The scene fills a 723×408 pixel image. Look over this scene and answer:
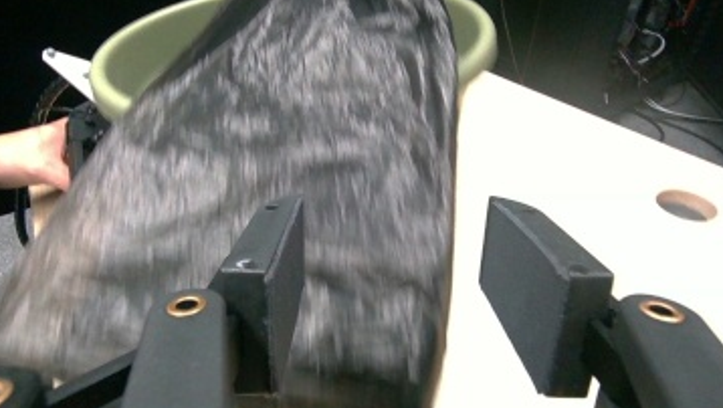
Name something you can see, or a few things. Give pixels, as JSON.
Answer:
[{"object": "bag", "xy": [328, 156]}]

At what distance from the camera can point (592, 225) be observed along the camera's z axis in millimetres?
394

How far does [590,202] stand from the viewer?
418 millimetres

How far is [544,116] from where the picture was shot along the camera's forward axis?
1.786 ft

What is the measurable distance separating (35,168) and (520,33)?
5.473 ft

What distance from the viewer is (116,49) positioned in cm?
24.1

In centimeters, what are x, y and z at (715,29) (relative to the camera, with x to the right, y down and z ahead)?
(136.1, -67.2, 169.6)

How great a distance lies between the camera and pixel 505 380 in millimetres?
288

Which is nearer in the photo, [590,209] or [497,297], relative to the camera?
[497,297]

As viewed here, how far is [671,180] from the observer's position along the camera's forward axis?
43.7 cm

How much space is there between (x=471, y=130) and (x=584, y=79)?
1366 mm

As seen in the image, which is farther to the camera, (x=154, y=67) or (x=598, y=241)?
(x=598, y=241)

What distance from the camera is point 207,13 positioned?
0.991 ft

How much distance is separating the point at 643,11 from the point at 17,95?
2.043 meters

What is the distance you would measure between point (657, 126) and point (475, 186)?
1731mm

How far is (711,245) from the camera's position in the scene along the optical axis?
37.0 cm

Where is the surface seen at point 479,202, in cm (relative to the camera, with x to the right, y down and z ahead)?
(11.3, -0.1, 42.5)

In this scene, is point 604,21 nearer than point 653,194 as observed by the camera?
No
